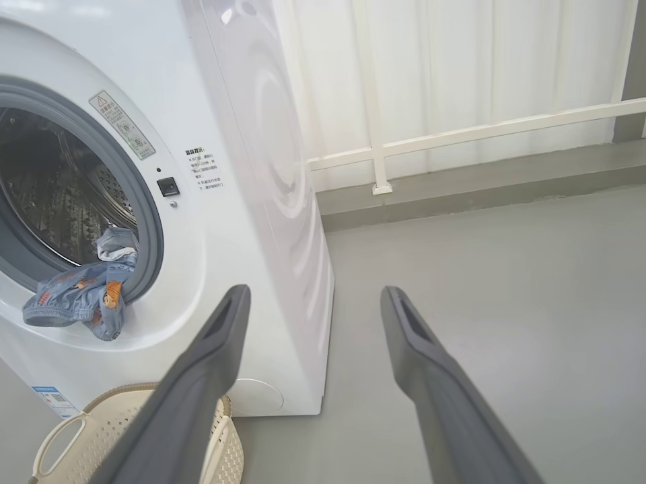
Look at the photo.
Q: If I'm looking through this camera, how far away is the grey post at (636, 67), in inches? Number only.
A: 42.3
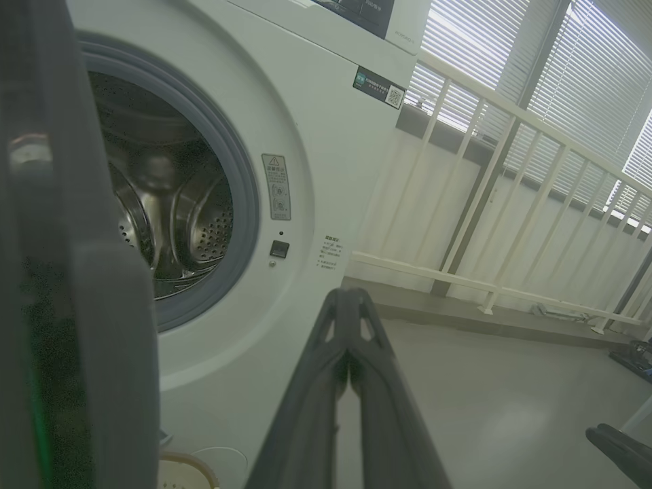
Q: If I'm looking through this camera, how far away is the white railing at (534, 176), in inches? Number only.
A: 62.6
